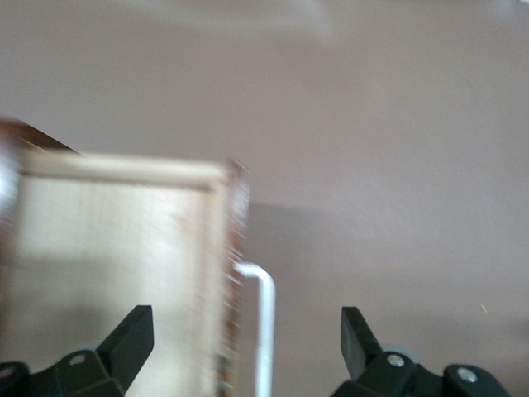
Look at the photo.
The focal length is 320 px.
TCP move to the handle near (263,323) (L/R, U/D, F/B) (centimetres; positive means right and up and forward) = +0, -11, +24
